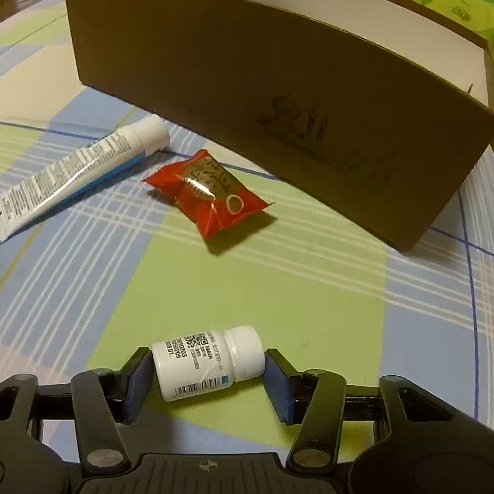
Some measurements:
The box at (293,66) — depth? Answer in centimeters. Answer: 17 centimeters
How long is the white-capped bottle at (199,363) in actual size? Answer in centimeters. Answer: 4 centimeters
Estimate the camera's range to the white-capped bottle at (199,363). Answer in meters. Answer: 0.13 meters
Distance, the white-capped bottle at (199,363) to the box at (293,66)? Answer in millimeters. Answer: 163 millimeters
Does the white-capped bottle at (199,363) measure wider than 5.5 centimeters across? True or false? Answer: False
